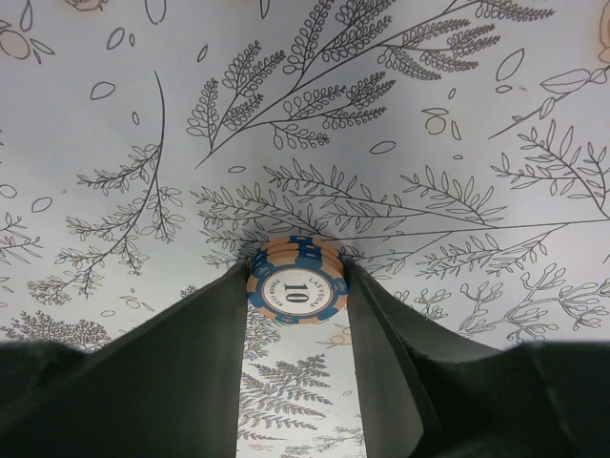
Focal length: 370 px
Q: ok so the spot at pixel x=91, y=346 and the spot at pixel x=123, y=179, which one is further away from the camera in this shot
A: spot at pixel x=91, y=346
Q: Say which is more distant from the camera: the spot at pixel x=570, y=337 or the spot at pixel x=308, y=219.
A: spot at pixel x=570, y=337
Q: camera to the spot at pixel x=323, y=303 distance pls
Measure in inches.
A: 6
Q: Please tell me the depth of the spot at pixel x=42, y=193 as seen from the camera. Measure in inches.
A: 5
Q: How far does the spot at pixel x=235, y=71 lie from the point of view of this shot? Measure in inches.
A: 4
